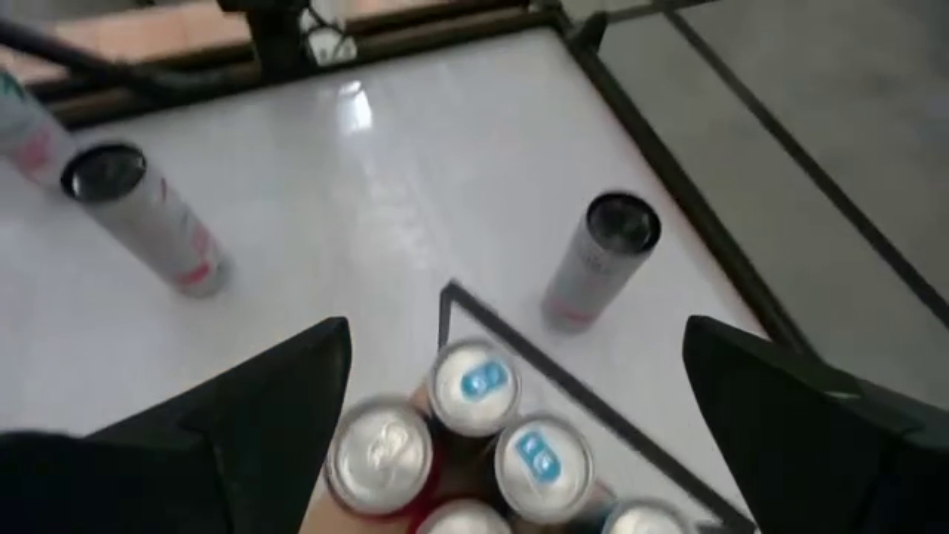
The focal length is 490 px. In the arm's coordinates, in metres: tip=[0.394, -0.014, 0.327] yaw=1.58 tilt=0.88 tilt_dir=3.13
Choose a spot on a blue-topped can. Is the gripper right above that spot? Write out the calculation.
Blue-topped can: pixel (544, 475)
Going straight down, the gripper lands at: (483, 462)
Gap right in the picture: about 0.030 m
Gap up in the picture: about -0.009 m
Picture right, in the arm's axes = (cos(yaw), sin(yaw)) = (cos(1.58), sin(1.58)) = (-0.009, 1.000)
Picture up, in the arm's axes = (-sin(yaw), cos(yaw)) = (-1.000, -0.009)
Move = gap right * picture right + gap up * picture up = 0.030 * (-0.009, 1.000) + (-0.009) * (-1.000, -0.009) = (0.009, 0.030) m
Goal = tip + move = (0.394, -0.014) + (0.009, 0.030) = (0.403, 0.016) m
Length of the move = sqrt(0.009^2 + 0.030^2) = 0.031 m
Lined up (within 0.02 m)? 0.031 >= 0.02, so no
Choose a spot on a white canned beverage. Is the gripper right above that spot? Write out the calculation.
White canned beverage: pixel (120, 187)
Going straight down, the gripper lands at: (483, 462)
Gap right in the picture: about -0.248 m
Gap up in the picture: about 0.170 m
Picture right, in the arm's axes = (cos(yaw), sin(yaw)) = (cos(1.58), sin(1.58)) = (-0.009, 1.000)
Picture up, in the arm's axes = (-sin(yaw), cos(yaw)) = (-1.000, -0.009)
Move = gap right * picture right + gap up * picture up = -0.248 * (-0.009, 1.000) + 0.170 * (-1.000, -0.009) = (-0.168, -0.250) m
Goal = tip + move = (0.394, -0.014) + (-0.168, -0.250) = (0.226, -0.264) m
Length of the move = sqrt((-0.168)^2 + (-0.250)^2) = 0.301 m
Lined up (within 0.02 m)? 0.301 >= 0.02, so no
